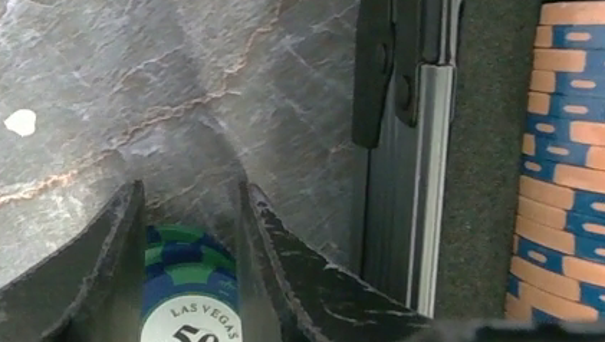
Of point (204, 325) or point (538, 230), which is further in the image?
point (204, 325)

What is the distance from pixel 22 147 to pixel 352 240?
0.273ft

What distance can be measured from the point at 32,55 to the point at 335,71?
0.071 m

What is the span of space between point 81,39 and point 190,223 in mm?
51

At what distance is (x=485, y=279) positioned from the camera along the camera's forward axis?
10.9 centimetres

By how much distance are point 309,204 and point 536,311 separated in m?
0.062

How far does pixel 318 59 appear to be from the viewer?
146mm

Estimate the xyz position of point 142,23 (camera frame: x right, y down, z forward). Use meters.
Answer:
(-0.037, -0.034, 0.138)

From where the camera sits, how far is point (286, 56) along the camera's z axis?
0.475 ft

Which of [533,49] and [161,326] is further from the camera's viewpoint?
[161,326]

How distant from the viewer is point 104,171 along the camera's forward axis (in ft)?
0.477

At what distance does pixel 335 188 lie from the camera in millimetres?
155

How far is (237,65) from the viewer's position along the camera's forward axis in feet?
0.471

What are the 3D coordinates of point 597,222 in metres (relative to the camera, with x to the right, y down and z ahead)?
(0.041, 0.007, 0.096)

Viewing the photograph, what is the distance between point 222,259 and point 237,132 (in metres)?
0.030

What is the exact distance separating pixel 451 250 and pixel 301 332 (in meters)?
0.046

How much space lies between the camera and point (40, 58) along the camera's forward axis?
5.35 inches

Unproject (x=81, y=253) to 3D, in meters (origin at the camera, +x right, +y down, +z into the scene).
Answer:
(-0.035, 0.013, 0.096)

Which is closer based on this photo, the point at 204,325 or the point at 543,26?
the point at 543,26

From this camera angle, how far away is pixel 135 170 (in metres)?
0.147

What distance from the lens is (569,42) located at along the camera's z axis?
0.094 metres
